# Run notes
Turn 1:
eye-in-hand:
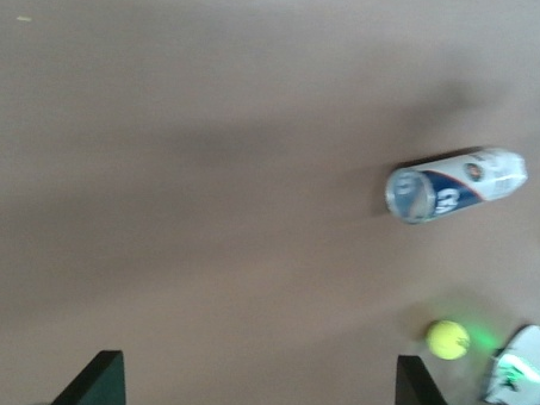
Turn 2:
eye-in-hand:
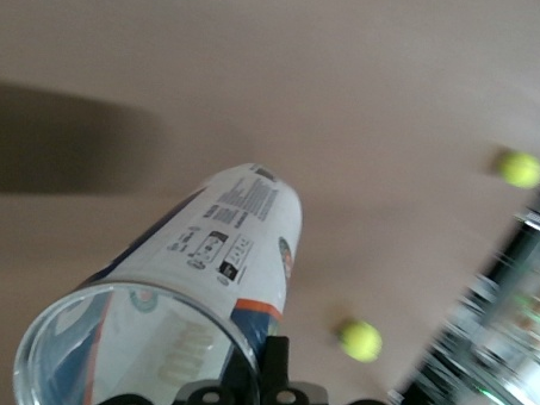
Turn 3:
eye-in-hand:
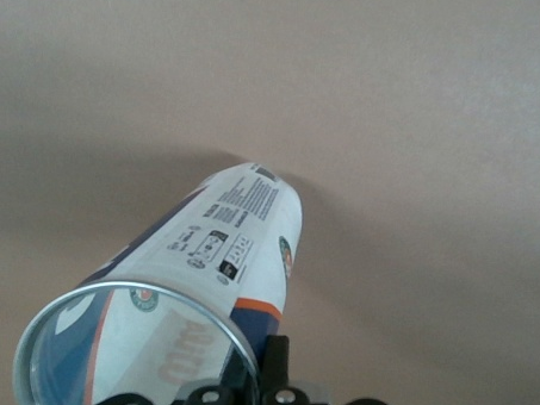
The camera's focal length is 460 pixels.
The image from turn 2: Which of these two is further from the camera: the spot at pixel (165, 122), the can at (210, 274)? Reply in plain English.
Seen from the camera, of the spot at pixel (165, 122) and the can at (210, 274) the further one is the spot at pixel (165, 122).

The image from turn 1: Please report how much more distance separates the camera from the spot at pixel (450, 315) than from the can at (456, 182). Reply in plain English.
The extra depth of the spot at pixel (450, 315) over the can at (456, 182) is 280 millimetres.

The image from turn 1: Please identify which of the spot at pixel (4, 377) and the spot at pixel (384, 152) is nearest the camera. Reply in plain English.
Of the two, the spot at pixel (4, 377) and the spot at pixel (384, 152), the one nearest the camera is the spot at pixel (4, 377).

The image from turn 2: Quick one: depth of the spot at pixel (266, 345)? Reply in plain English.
In camera coordinates, the spot at pixel (266, 345) has a depth of 153 millimetres.

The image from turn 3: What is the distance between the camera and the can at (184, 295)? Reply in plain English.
In camera coordinates, the can at (184, 295) has a depth of 135 millimetres.

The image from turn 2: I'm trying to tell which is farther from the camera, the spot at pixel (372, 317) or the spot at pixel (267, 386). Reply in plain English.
Of the spot at pixel (372, 317) and the spot at pixel (267, 386), the one with the larger depth is the spot at pixel (372, 317).

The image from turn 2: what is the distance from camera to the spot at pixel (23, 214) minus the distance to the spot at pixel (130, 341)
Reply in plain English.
From the camera, the spot at pixel (23, 214) is more distant than the spot at pixel (130, 341) by 151 millimetres.

